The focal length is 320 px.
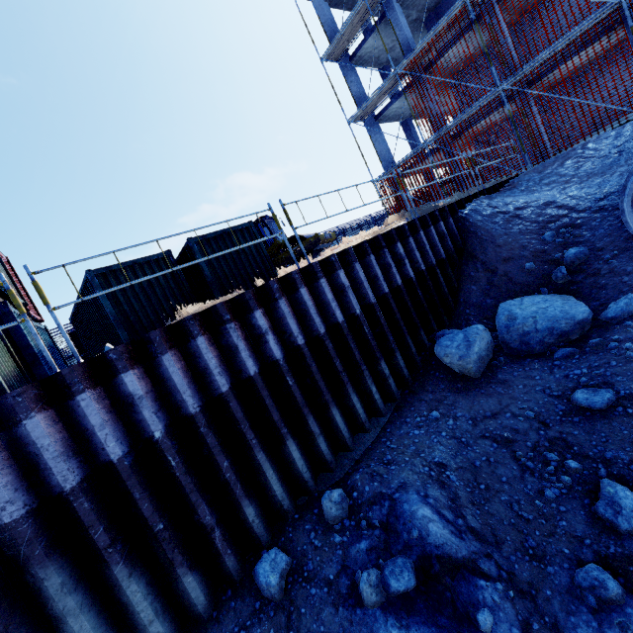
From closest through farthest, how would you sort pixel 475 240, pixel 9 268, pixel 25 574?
pixel 25 574
pixel 475 240
pixel 9 268

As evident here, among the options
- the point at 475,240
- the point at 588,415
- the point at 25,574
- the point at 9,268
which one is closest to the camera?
the point at 25,574

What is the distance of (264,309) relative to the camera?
5.39 meters

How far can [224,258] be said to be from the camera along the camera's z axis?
10688mm

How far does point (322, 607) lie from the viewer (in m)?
3.82

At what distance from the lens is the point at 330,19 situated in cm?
2038

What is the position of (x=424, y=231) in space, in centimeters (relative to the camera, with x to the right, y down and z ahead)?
(282, -220, 823)

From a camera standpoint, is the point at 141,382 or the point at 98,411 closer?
the point at 98,411

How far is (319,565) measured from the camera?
4.20 meters

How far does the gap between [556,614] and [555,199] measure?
30.2ft

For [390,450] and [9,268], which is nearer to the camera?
[390,450]

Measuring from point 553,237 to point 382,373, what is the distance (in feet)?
18.1

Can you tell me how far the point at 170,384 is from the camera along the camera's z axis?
14.2ft

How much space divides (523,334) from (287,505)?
5.25 metres

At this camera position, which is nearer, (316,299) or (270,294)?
(270,294)

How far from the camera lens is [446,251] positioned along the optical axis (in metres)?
8.58

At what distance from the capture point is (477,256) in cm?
832

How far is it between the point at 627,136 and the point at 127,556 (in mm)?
15793

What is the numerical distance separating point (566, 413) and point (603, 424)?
44 centimetres

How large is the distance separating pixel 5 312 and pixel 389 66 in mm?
26997

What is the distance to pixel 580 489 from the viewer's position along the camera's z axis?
395 centimetres

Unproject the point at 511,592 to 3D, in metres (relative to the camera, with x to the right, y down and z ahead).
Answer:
(2.14, 3.03, 3.47)

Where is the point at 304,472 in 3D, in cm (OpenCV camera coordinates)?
(-20, 253, 513)
